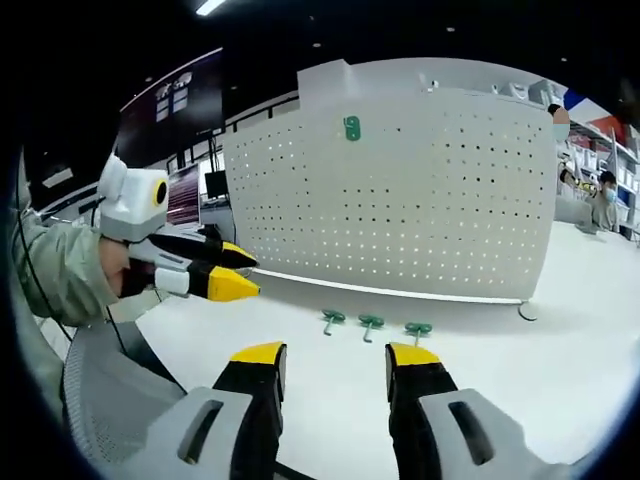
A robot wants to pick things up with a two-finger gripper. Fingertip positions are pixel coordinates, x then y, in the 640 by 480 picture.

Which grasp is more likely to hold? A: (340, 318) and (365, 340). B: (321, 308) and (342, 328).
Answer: B

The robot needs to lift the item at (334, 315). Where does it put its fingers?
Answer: [[317, 316], [351, 318]]

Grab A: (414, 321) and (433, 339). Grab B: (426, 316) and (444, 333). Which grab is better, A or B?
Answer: A

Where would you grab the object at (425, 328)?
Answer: [[398, 329], [437, 335]]

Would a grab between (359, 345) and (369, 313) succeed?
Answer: Yes

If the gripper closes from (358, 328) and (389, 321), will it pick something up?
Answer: Yes

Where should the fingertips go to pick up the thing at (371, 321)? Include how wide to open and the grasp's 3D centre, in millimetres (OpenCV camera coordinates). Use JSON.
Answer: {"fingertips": [[347, 316], [391, 333]], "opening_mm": 86, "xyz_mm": [59, 130, 328]}

